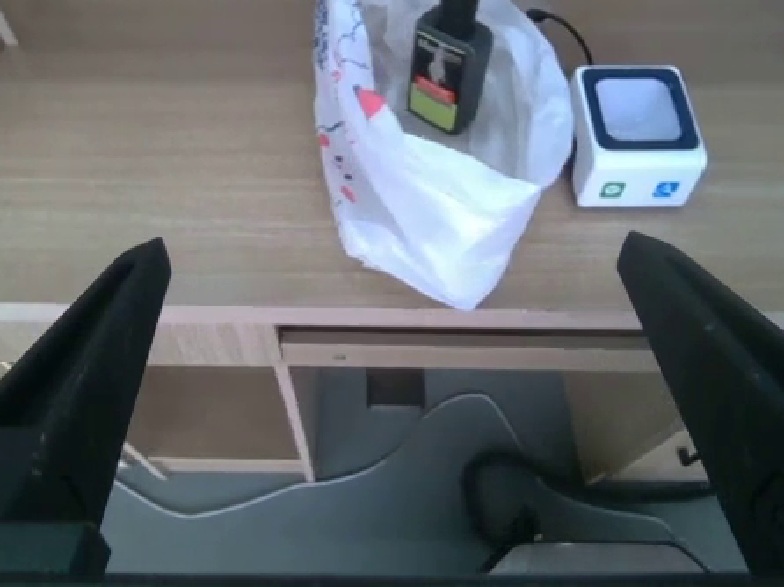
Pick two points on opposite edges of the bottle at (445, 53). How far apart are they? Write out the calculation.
Physical span ≈ 6.4 cm
Endpoints: (413, 50), (488, 59)
Span in the image = sqrt((488 - 413)^2 + (59 - 50)^2) = 76 px
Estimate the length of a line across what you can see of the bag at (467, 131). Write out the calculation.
Physical span ≈ 20.5 cm
Endpoints: (319, 131), (572, 131)
Span in the image = 572 - 319 = 253 px
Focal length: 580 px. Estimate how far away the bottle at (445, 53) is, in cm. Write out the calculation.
Depth = focal length * physical span / span in the image = 580 * 6.4 / 76 = 48.8 cm
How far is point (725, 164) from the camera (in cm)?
52.6
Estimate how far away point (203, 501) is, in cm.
102.6
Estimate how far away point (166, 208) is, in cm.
49.6
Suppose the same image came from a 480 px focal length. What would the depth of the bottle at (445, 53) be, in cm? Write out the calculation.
Depth = focal length * physical span / span in the image = 480 * 6.4 / 76 = 40.4 cm
